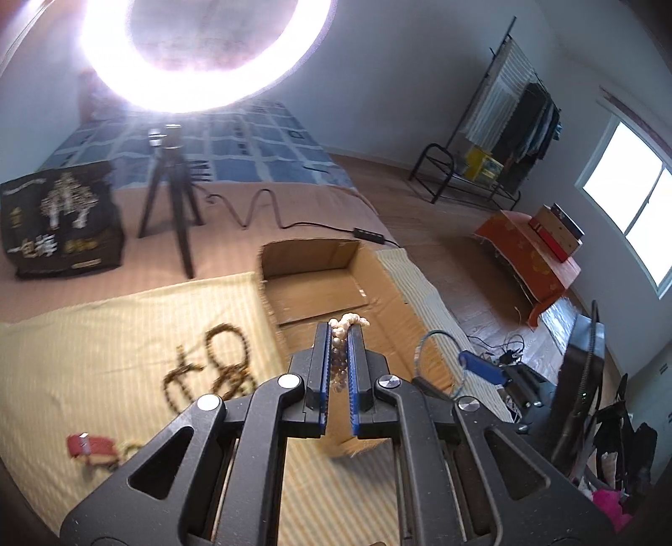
Along the viewing direction, how far away is point column 229, row 112? Reply in plain English.
=> Point column 229, row 112 sits about 877 mm away.
which one closer to camera, point column 126, row 334 or point column 534, row 353? Reply in plain English.
=> Point column 126, row 334 is closest.
Hey, which is nearer the camera, point column 276, row 345 or point column 322, row 241? Reply in plain English.
=> Point column 276, row 345 is nearer.
quick check: point column 271, row 61 or point column 287, row 423 closer to cam? Reply in plain English.
=> I'd say point column 287, row 423.
how far is point column 276, row 345 from point column 287, row 423 in real life
Reply in plain English.
=> Just about 231 mm.
Measure point column 322, row 241 to point column 229, row 112, straight line. Reply in plain English.
=> Just about 902 mm.
